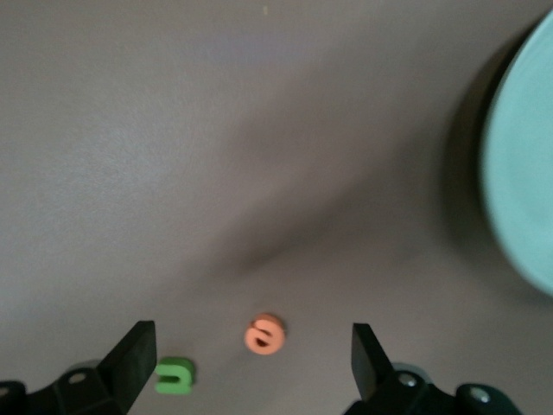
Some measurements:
**Question:** how far in front of the tool tip is the blue plate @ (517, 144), along the approach
Use centimeters. Number only.
**Answer:** 4.6

**Question:** up/down in my cam frame to face the blue plate
**Answer:** up

**Question:** Is the blue plate located on the left relative to the gripper in this image? (Y/N)
**Answer:** N

